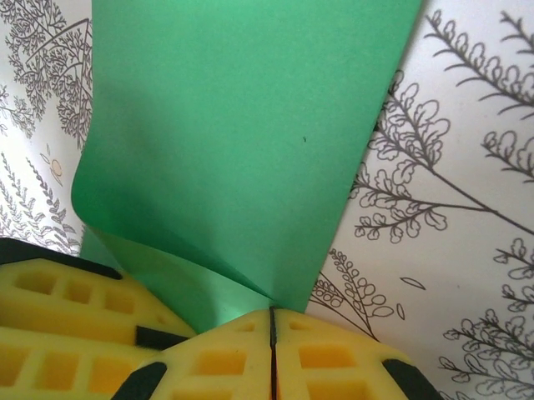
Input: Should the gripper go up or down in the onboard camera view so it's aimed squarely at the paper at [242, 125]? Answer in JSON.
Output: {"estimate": "up"}
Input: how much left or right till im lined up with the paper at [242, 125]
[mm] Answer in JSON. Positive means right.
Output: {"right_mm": -8}
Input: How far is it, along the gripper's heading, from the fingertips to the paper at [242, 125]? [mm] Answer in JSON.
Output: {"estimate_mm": 11}
